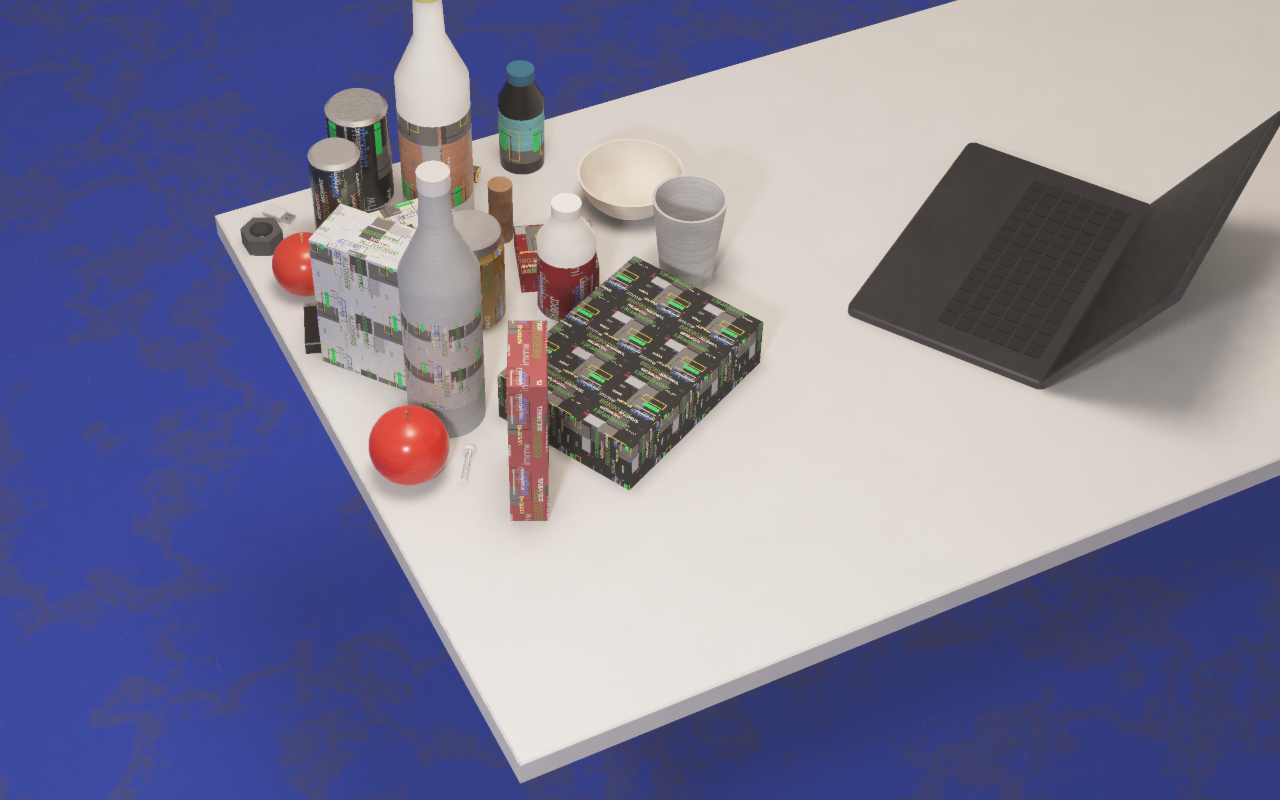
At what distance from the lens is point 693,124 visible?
7.743 feet

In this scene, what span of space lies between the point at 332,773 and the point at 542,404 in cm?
96.7

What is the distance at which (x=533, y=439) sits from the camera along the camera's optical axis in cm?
185.5

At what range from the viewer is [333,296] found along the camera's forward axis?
6.564 ft

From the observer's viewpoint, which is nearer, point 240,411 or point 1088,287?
point 1088,287

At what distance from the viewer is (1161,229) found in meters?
2.13

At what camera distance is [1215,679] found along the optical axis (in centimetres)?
275.1

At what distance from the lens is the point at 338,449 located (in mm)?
2021

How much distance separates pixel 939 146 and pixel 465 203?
55.0 cm

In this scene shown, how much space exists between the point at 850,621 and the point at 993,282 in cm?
47.8

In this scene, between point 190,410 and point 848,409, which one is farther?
point 190,410

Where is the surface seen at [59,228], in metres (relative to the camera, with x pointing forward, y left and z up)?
(3.330, 0.933, 0.276)

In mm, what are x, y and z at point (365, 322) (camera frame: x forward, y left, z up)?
(2006, 266, 75)

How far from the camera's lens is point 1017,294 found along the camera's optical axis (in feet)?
7.07

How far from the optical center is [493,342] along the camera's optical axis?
2.10 m

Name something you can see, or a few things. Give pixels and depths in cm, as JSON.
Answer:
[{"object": "bottle", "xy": [564, 259], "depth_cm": 204.3}, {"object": "box", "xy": [528, 419], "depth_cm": 183.6}]

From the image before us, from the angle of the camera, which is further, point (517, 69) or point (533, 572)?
point (517, 69)
